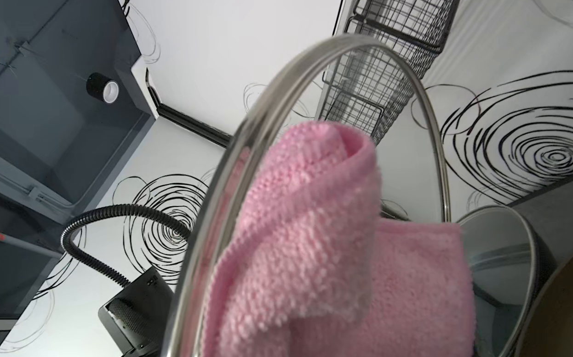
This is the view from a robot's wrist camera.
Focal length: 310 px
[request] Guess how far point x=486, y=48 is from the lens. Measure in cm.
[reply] 48.3 cm.
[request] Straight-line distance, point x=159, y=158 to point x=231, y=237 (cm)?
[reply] 99.2 cm.
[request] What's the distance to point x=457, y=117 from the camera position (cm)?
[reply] 59.9 cm.
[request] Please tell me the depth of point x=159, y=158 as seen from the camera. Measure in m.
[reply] 0.988 m.
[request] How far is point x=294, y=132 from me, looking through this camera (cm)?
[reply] 9.6 cm.
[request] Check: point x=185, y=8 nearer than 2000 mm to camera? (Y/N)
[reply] Y.
